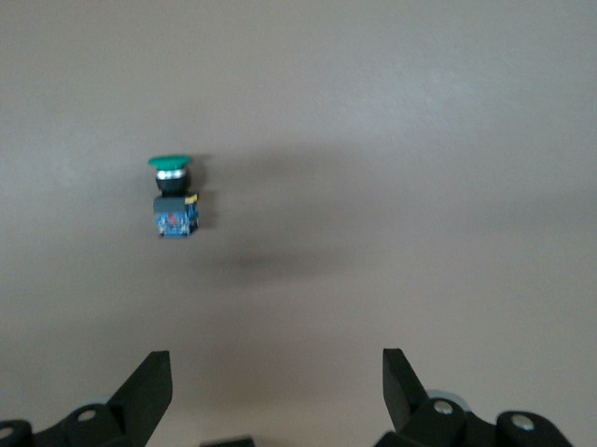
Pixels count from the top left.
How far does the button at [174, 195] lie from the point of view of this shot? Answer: Approximately 357 millimeters
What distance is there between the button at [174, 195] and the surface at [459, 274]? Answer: Approximately 298 millimeters
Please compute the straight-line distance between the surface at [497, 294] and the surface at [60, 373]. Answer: Approximately 521 millimeters
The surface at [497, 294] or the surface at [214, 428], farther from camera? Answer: The surface at [214, 428]
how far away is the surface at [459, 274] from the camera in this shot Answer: Approximately 369 millimeters
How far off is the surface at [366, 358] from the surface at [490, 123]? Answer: Approximately 273 millimeters
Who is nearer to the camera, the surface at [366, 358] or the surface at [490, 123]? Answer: The surface at [490, 123]
